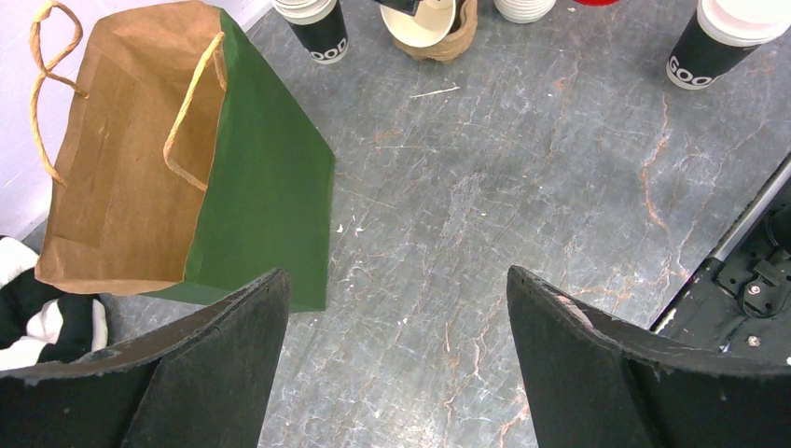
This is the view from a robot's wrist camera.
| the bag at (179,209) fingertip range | 34 cm |
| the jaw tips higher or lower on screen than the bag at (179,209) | lower |
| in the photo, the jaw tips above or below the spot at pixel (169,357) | above |
